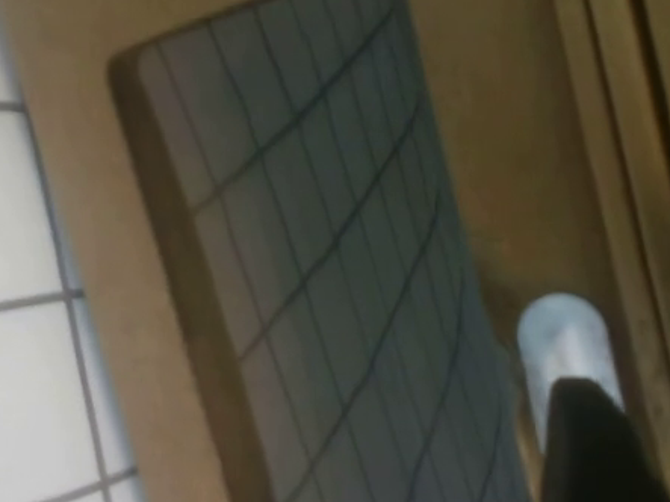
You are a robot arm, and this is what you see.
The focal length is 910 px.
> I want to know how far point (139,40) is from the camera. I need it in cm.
20.0 cm
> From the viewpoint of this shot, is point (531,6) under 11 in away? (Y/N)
Y
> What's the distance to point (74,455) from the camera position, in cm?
22.8 cm
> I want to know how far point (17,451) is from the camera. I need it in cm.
21.7 cm
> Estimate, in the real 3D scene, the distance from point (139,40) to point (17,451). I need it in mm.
100 mm
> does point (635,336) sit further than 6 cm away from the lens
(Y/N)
Y
